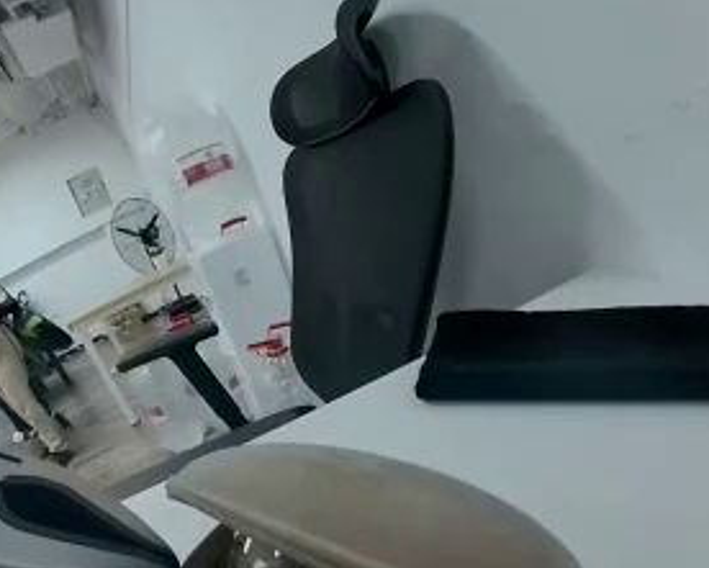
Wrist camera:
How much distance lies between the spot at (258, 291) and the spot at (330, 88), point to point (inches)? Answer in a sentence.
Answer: The spot at (258, 291) and the spot at (330, 88) sit about 33.7 inches from each other.
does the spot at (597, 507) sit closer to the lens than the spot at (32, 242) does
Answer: yes
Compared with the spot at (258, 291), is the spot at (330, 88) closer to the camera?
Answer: yes
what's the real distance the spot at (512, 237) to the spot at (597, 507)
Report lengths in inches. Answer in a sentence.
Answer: A straight line from the spot at (512, 237) to the spot at (597, 507) would be 17.0 inches long.
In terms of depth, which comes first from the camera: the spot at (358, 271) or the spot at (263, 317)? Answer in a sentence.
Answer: Looking at the spot at (358, 271) and the spot at (263, 317), the camera sits closer to the spot at (358, 271).
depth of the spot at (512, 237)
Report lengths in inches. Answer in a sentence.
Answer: The estimated depth of the spot at (512, 237) from the camera is 22.1 inches.
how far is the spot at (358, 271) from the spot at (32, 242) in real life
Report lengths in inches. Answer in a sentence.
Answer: The segment joining the spot at (32, 242) and the spot at (358, 271) has a length of 200.5 inches.
